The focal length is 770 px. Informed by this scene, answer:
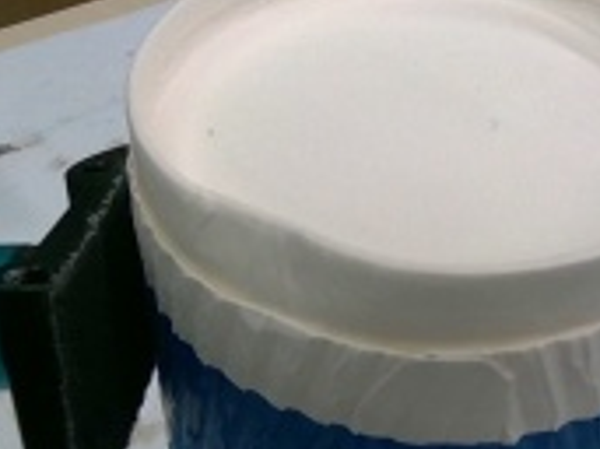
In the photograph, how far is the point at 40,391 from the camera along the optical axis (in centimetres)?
7.8

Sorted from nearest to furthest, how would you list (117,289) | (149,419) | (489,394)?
(489,394)
(117,289)
(149,419)

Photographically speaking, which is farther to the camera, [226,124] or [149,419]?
[149,419]

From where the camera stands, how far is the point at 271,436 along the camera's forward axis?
74 millimetres

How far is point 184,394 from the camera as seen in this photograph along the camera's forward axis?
3.30 inches

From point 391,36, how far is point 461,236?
0.108ft

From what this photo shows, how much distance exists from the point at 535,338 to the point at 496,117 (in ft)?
0.08

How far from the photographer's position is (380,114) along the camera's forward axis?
3.06 inches

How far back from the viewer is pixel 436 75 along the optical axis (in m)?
0.08

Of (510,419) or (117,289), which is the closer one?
(510,419)

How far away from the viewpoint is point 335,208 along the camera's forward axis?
6.8 cm

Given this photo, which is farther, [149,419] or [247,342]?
[149,419]

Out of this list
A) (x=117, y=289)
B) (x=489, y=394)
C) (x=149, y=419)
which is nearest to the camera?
(x=489, y=394)

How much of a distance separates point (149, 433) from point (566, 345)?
0.27 metres

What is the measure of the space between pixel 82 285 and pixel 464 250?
4.0cm

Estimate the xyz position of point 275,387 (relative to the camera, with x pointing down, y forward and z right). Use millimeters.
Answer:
(15, 70, -2)

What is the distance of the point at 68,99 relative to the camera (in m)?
0.54

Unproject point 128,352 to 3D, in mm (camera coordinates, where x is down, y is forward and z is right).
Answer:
(15, 91, -20)

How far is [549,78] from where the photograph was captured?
0.269 feet

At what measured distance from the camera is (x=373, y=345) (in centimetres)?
6.4

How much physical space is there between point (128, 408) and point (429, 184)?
0.05m

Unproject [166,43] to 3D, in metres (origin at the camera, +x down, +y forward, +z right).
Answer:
(-0.020, 0.084, -0.014)

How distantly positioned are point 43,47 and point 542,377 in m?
0.60
